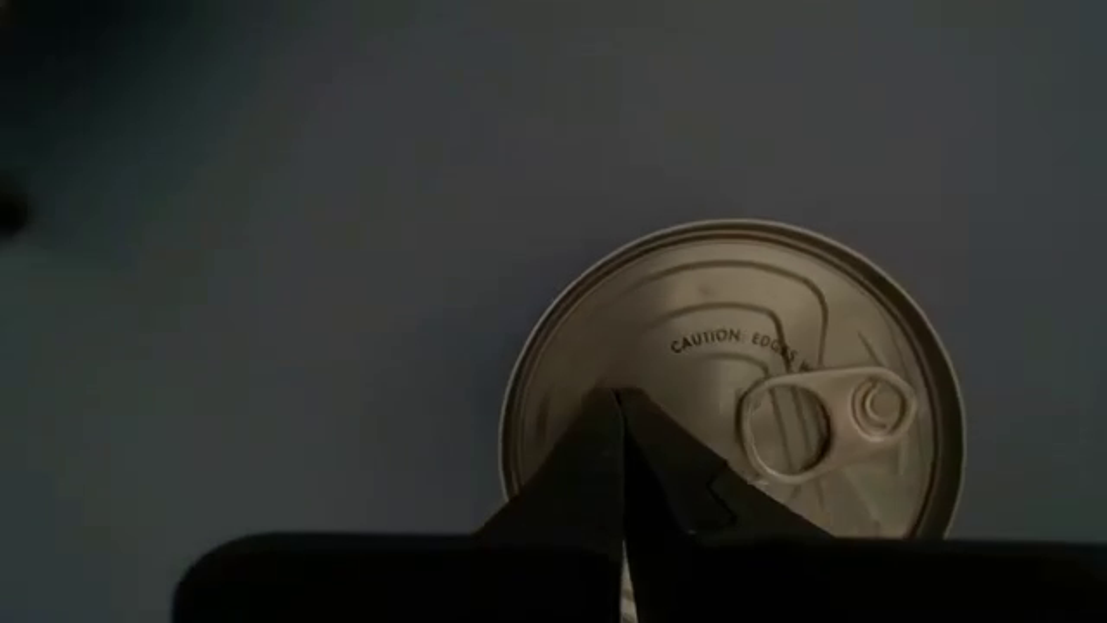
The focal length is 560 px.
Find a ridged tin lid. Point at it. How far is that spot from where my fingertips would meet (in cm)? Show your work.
Where the fingertips would meet: pixel (612, 411), depth ≈ 10.9 cm
Ridged tin lid: pixel (761, 348), depth ≈ 11.8 cm
Forward = object depth - fingertip depth = 11.8 - 10.9 = 0.9 cm
Right of the fingertips ≈ 3.2 cm
Down from the fingertips ≈ -1.2 cm
Total distance = √(forward² + right² + down²) = √(0.9² + 3.2² + (-1.2)²) = 3.5 cm
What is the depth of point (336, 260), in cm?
13.3
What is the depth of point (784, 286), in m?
0.119
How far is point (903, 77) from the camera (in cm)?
12.3
